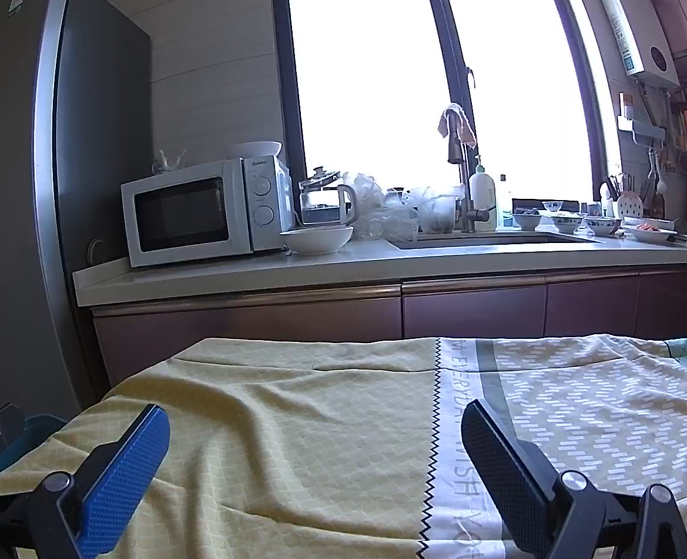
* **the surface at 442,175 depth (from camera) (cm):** 136
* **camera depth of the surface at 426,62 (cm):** 127
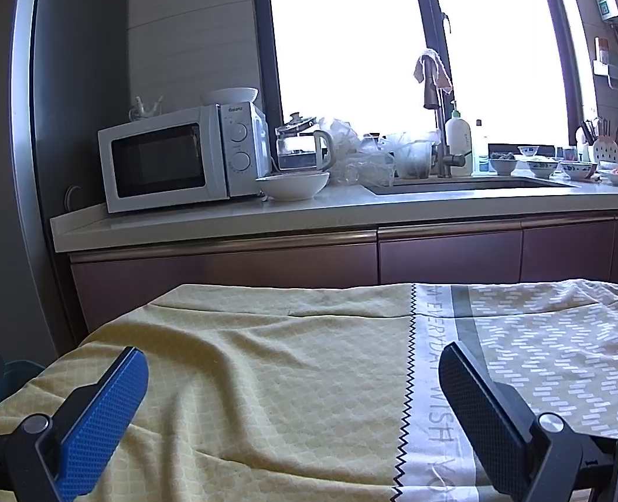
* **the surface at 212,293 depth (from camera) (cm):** 52
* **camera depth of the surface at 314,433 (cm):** 24
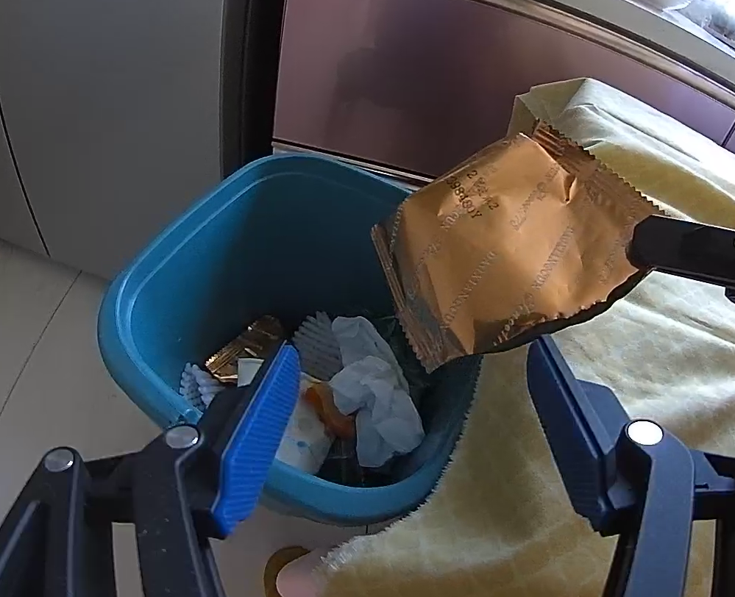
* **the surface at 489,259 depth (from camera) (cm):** 15
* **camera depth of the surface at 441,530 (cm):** 14
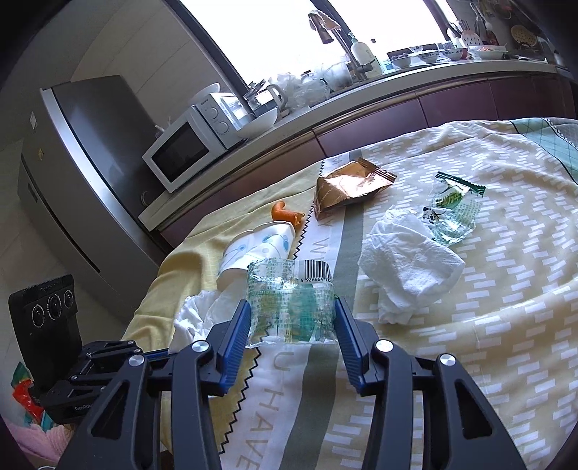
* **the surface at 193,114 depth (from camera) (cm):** 68
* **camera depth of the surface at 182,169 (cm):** 86
